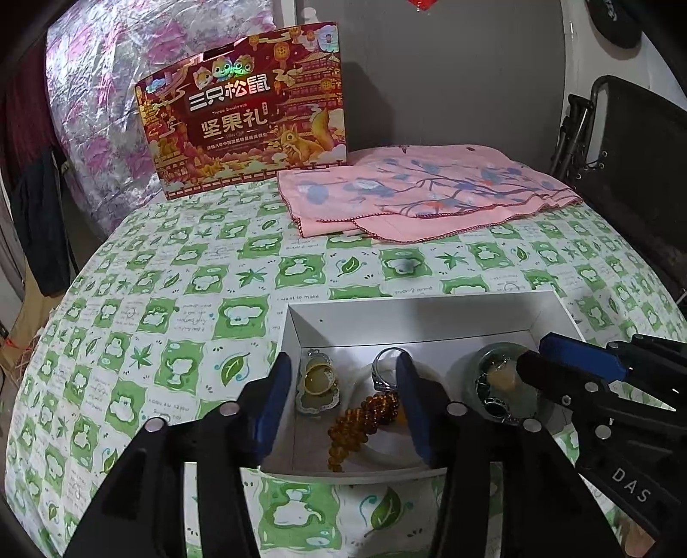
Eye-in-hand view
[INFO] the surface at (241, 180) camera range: 44 cm
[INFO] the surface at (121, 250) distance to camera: 30 cm
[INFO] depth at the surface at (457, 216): 28 cm
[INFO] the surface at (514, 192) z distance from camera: 34 cm
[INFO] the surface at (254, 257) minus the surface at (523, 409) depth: 13 cm
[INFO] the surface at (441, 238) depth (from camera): 26 cm
